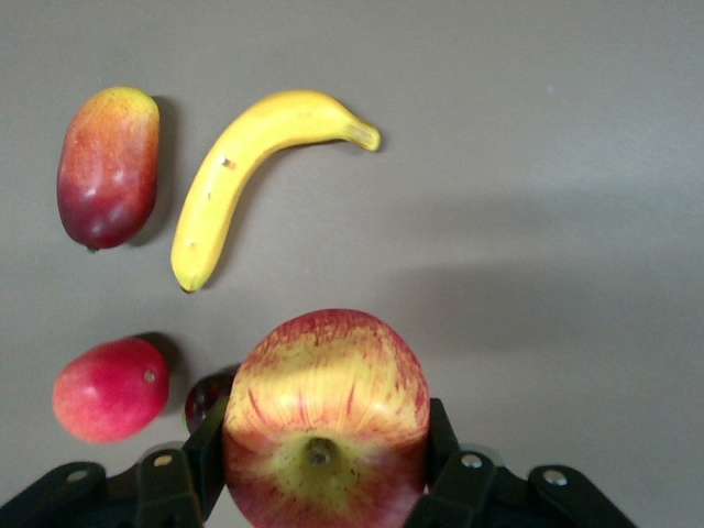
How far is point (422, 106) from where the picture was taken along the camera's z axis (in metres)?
0.33

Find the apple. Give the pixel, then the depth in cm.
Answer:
[325,413], 11.8 cm

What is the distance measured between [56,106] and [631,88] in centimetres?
44.8

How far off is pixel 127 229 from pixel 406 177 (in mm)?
215

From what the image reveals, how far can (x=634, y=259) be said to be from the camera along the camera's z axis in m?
0.33

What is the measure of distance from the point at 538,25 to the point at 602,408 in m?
0.30

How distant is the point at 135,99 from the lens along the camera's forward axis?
0.30 meters

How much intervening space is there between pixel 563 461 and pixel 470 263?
7.34 inches

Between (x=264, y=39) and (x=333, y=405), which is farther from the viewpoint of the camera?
(x=264, y=39)

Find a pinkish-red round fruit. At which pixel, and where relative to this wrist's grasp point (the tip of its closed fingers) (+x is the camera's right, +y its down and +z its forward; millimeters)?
(111, 387), offset (-163, 22, 136)

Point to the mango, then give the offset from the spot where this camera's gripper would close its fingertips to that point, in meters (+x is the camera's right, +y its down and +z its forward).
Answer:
(107, 165), offset (-0.162, -0.134, 0.130)

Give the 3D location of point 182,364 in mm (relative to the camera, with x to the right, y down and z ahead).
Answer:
(-148, 82, 363)

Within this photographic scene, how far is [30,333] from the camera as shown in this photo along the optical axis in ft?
1.21

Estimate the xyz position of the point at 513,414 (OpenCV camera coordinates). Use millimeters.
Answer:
(131, 121, 351)

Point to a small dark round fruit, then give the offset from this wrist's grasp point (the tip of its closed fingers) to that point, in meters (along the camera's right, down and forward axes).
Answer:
(201, 397), offset (-0.104, 0.034, 0.152)

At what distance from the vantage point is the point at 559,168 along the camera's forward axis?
32.5 centimetres

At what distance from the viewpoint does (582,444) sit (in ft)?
1.15

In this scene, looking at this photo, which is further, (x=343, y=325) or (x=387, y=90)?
(x=387, y=90)

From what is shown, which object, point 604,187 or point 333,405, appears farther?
point 604,187

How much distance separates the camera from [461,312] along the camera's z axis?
34.3cm

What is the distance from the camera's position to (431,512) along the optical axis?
8.6cm
